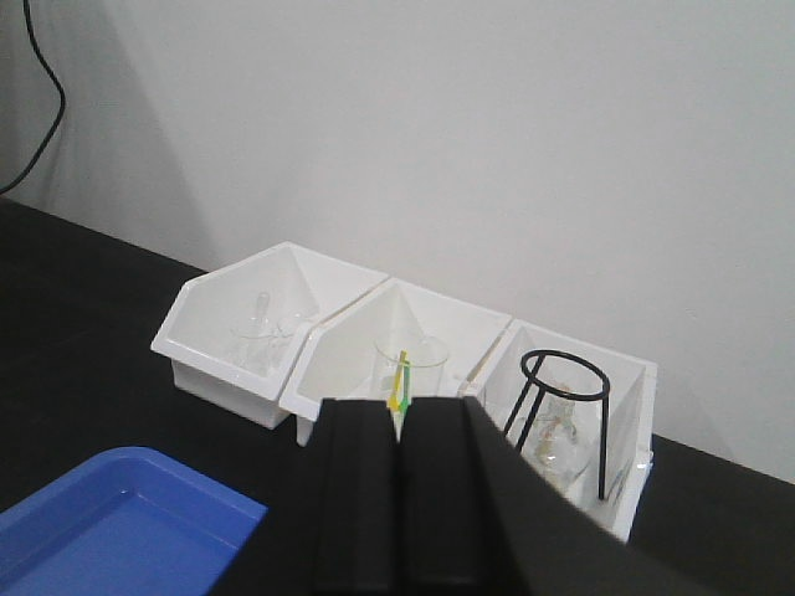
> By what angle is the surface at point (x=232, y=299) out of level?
About 78°.
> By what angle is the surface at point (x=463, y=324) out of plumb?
About 10°.
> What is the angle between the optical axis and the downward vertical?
About 66°.
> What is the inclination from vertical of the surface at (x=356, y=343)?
About 6°.
